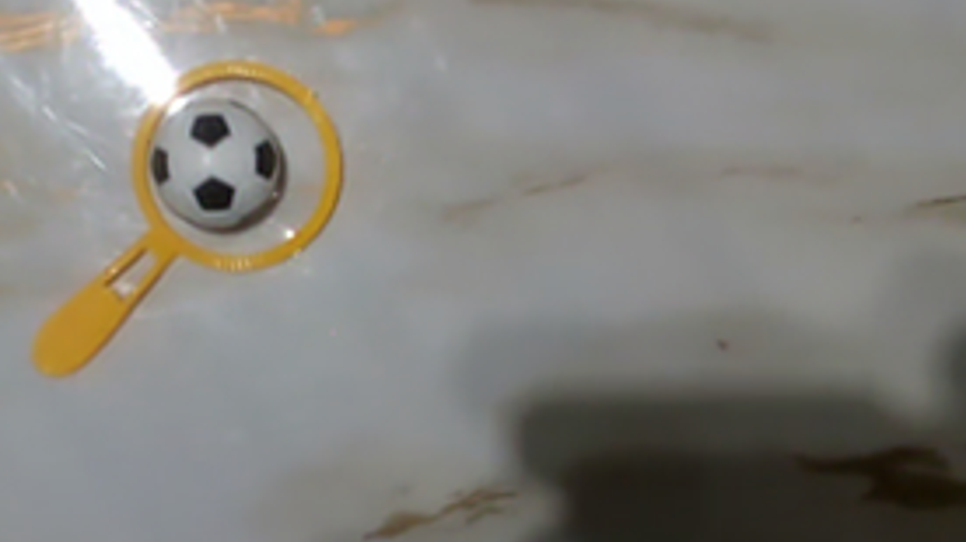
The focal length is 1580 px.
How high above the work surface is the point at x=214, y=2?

0 mm

